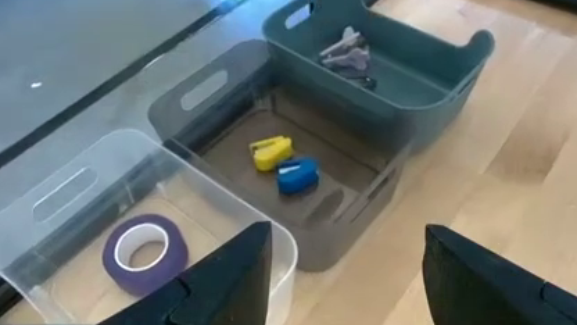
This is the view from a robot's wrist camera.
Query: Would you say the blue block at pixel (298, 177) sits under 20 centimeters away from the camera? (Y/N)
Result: N
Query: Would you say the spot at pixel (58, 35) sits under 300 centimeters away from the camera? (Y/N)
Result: Y
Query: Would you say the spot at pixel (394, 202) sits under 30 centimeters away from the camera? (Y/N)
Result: N
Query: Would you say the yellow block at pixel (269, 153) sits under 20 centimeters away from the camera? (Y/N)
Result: N
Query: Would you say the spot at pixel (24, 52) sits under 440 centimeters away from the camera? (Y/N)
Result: Y
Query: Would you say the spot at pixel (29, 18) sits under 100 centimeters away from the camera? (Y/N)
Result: N
